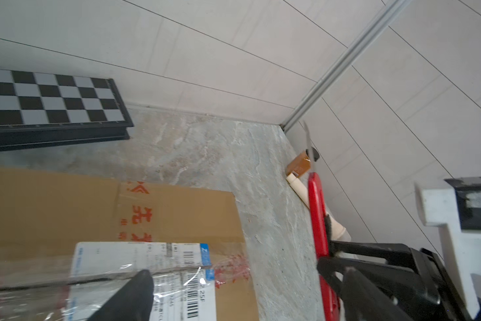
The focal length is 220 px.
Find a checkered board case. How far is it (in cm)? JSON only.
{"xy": [4, 110], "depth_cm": 31.8}
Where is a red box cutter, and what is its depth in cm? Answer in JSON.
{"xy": [315, 195], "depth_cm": 21.9}
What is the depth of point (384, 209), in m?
0.660
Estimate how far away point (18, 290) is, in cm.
15.8
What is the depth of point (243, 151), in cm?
63.8
